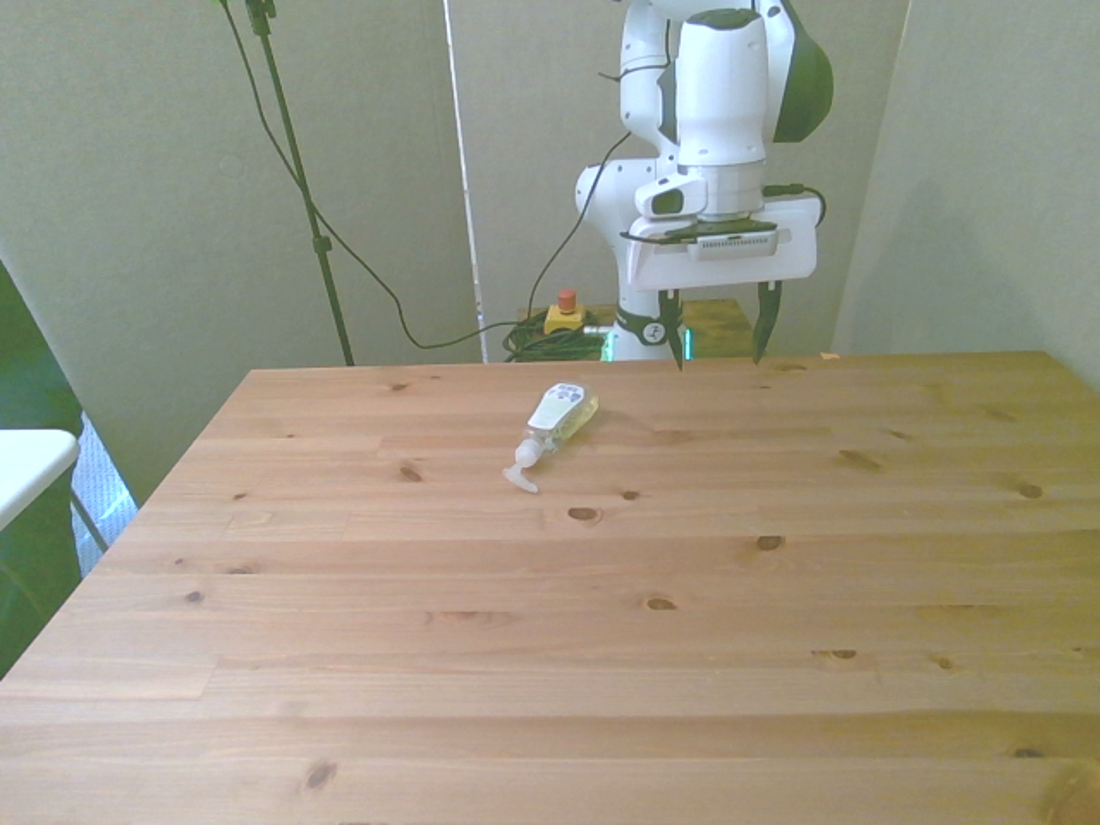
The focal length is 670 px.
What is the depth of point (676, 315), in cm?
73.9
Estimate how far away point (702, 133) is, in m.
0.633
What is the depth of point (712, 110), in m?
0.617
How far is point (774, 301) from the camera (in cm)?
72.9
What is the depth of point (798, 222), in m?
0.682
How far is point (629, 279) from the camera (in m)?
0.714
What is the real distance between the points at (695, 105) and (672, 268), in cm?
15.8
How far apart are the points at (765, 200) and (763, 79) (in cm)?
11.8
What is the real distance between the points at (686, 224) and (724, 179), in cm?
5.6
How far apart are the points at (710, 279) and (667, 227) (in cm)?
7.6
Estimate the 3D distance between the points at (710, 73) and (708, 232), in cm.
14.6
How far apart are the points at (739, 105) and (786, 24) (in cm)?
19.4
